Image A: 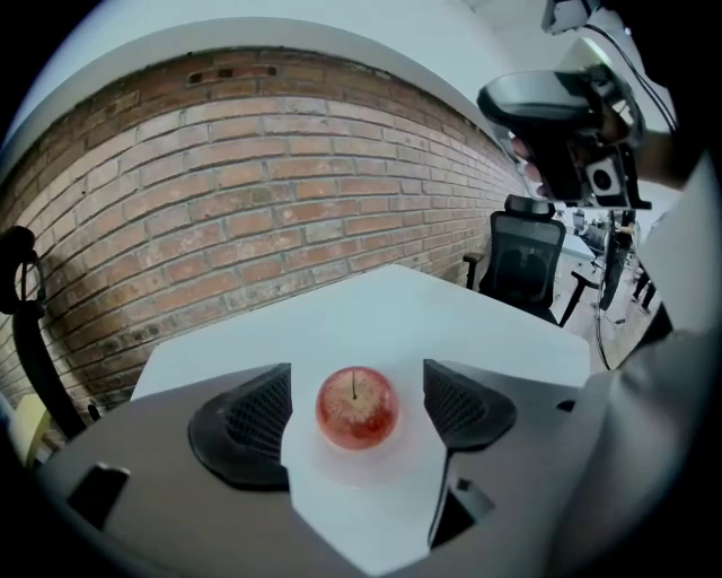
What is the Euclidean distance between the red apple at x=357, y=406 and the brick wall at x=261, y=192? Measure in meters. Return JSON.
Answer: {"value_m": 0.437}
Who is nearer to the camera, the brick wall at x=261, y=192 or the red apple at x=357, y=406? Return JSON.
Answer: {"value": "red apple"}
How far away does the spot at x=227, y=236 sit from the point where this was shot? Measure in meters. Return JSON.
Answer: {"value_m": 0.316}
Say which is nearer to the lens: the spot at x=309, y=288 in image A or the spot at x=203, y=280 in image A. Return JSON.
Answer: {"value": "spot at x=203, y=280 in image A"}
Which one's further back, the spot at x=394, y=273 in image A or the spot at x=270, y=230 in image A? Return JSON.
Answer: {"value": "spot at x=394, y=273 in image A"}
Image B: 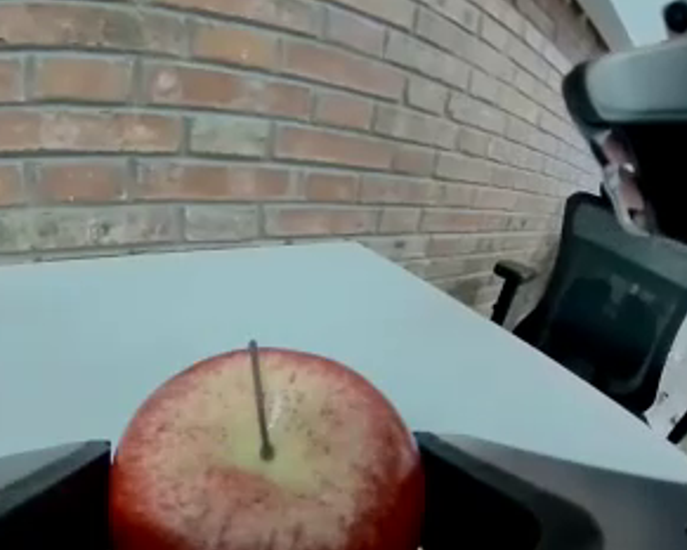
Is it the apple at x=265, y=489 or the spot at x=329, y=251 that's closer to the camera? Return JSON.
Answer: {"value": "apple at x=265, y=489"}
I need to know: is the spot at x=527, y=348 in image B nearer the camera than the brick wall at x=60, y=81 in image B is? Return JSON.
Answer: {"value": false}
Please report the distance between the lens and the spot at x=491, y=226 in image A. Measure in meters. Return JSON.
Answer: {"value_m": 0.925}
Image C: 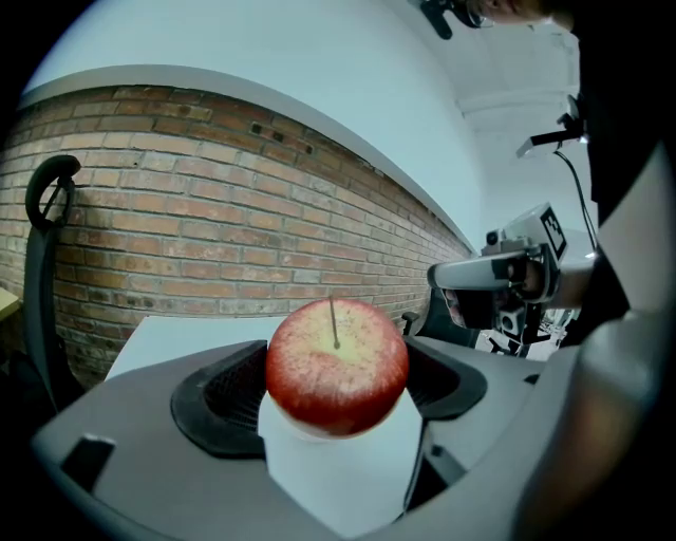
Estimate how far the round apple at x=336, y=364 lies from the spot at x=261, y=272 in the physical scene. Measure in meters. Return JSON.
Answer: {"value_m": 0.493}
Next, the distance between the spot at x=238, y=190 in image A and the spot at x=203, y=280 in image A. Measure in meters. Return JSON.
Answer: {"value_m": 0.219}
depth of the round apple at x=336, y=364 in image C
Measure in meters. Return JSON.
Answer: {"value_m": 0.058}
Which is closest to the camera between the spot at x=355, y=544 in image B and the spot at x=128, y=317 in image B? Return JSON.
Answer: {"value": "spot at x=355, y=544 in image B"}
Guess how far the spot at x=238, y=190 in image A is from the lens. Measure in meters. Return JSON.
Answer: {"value_m": 0.298}
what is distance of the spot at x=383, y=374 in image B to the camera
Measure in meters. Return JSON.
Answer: {"value_m": 0.306}
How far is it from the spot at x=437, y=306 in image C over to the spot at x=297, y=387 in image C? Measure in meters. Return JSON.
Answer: {"value_m": 1.385}
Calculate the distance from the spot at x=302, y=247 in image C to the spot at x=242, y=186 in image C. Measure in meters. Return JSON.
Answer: {"value_m": 0.276}
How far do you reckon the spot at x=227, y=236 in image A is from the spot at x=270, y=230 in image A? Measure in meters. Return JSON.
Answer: {"value_m": 0.100}
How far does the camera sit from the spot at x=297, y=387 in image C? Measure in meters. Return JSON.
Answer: {"value_m": 0.053}
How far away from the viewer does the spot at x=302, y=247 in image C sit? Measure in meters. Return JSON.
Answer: {"value_m": 0.553}
